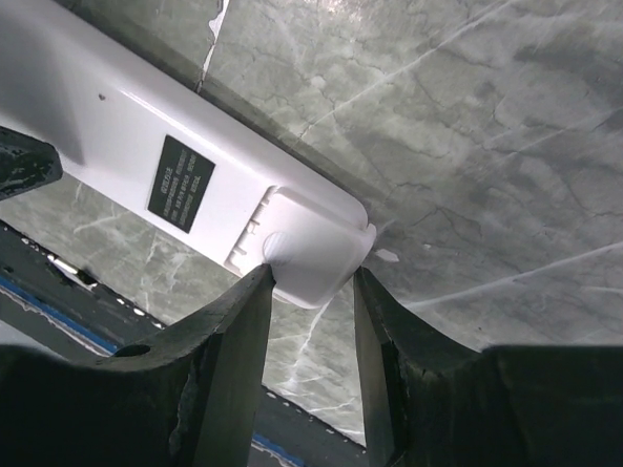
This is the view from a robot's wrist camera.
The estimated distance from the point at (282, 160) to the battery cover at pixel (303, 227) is 2.2 centimetres.
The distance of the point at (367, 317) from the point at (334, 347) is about 10.3 centimetres.
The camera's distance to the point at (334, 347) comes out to 19.5 centimetres.
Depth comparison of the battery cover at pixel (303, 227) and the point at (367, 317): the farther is the battery cover at pixel (303, 227).
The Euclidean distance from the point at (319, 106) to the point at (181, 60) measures 4.7 centimetres.
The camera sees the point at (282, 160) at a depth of 12.8 centimetres.
